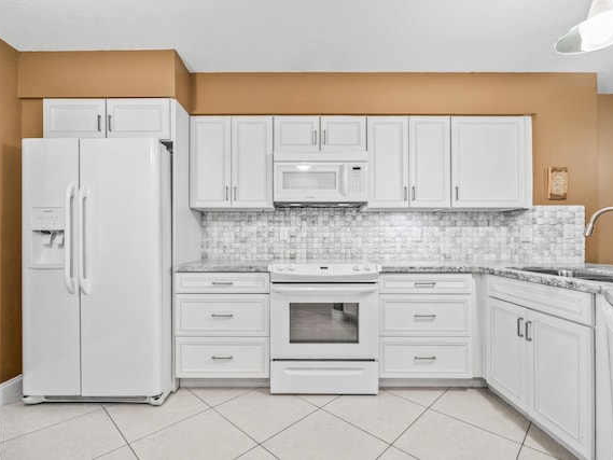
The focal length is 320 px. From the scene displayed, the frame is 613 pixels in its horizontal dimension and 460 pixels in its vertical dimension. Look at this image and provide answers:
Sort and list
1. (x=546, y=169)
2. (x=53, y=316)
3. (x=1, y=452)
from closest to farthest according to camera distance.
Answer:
(x=1, y=452), (x=53, y=316), (x=546, y=169)

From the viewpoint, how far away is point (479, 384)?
2340 millimetres

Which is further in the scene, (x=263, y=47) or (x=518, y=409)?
(x=263, y=47)

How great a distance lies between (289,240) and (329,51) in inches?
62.7

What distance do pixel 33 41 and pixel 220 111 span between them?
1.30m

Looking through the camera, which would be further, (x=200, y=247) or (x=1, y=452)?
(x=200, y=247)

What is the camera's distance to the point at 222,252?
9.89 feet

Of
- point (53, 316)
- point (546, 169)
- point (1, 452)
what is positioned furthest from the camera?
point (546, 169)

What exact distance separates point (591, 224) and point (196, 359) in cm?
270

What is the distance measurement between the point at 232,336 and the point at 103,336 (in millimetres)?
810

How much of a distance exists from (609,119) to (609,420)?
2.97 metres

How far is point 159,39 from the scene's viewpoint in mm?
2295

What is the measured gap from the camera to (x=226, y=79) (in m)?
2.74

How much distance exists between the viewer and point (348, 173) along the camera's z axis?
258 cm

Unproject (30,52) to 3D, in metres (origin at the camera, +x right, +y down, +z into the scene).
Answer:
(-2.03, -1.31, 2.45)

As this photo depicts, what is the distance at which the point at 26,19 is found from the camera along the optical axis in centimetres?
211

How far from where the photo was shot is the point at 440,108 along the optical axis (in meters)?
2.69

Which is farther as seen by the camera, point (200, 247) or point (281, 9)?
point (200, 247)

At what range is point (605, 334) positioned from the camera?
53.3 inches

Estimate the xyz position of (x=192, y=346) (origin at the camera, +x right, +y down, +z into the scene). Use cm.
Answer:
(-82, 84, 237)

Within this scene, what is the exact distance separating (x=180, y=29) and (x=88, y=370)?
232cm

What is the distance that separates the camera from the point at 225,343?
2362 millimetres

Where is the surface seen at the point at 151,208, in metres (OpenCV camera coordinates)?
(-1.02, -0.14, 2.16)
